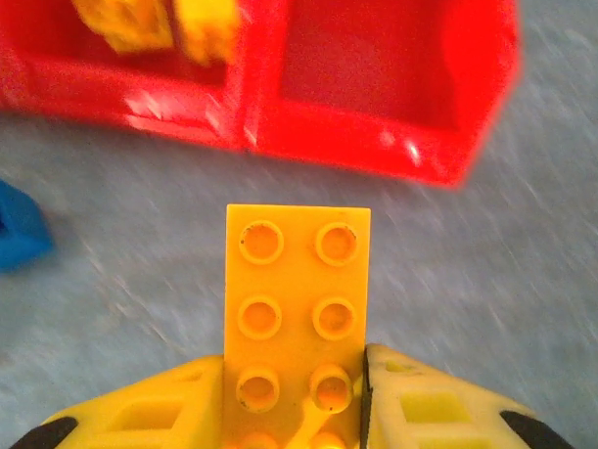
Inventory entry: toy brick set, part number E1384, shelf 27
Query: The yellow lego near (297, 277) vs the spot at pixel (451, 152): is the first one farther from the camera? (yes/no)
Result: No.
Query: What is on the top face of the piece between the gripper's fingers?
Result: It has two columns of round, hollow studs.
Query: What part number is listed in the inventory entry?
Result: The part number listed is E1384.
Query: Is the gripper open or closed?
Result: Closed on a brick.
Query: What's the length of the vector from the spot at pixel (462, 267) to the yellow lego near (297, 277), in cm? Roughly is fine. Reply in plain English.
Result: Measured point to point, the spot at pixel (462, 267) and the yellow lego near (297, 277) are 18 centimeters apart.
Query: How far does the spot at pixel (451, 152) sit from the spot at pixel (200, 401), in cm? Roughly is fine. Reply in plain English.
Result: The Euclidean distance from the spot at pixel (200, 401) to the spot at pixel (451, 152) measures 18 centimeters.
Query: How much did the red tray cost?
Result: I can't tell the price of the red tray from a photo.
